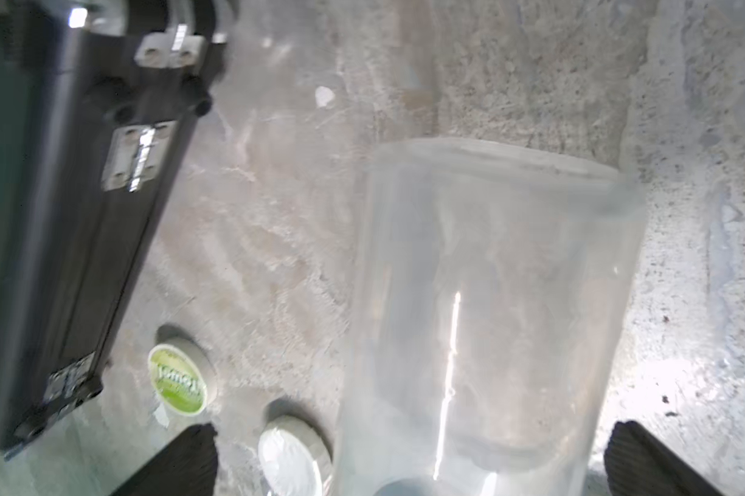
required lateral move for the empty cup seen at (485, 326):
right
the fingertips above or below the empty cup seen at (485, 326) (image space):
below
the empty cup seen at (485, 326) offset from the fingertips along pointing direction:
0.059 metres
